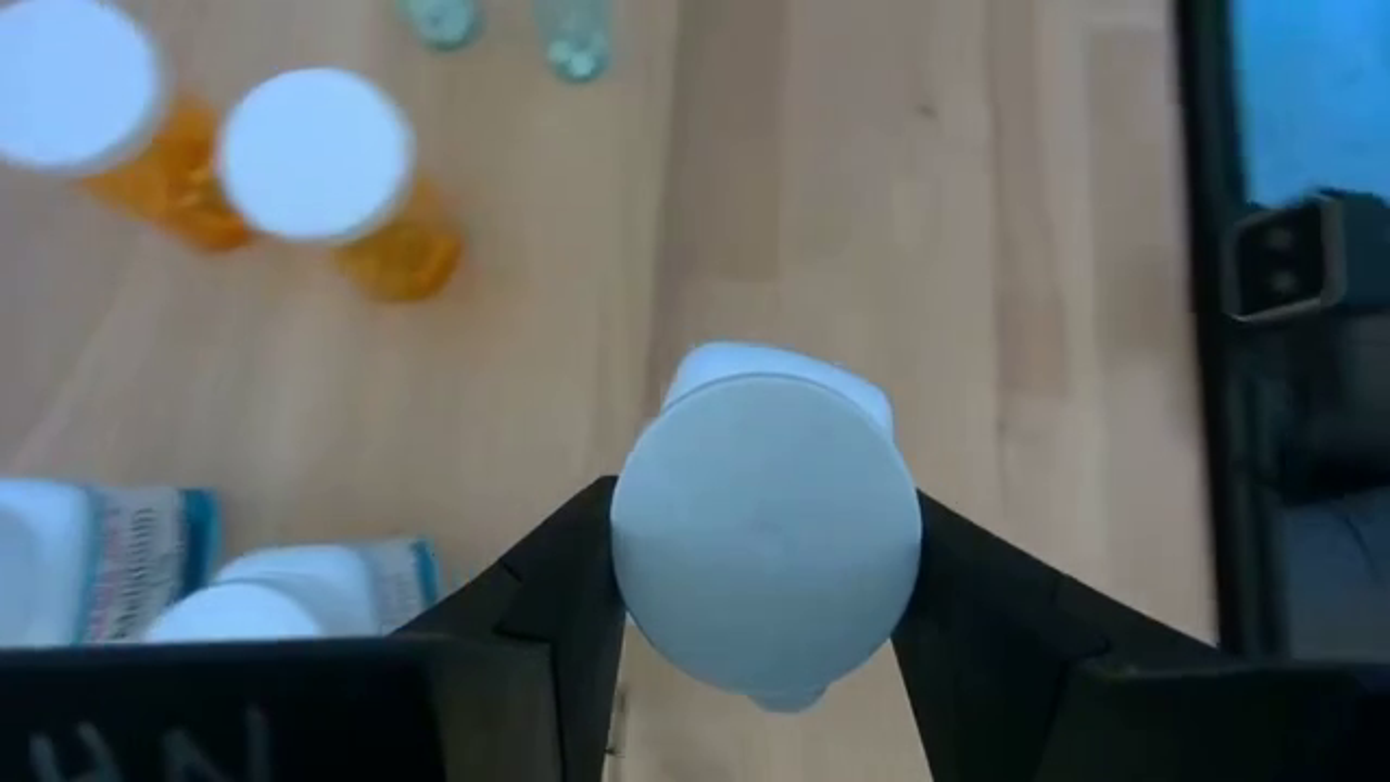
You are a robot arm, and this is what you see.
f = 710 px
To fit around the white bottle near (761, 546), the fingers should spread 3.8 cm.
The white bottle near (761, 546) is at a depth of 8.7 cm.
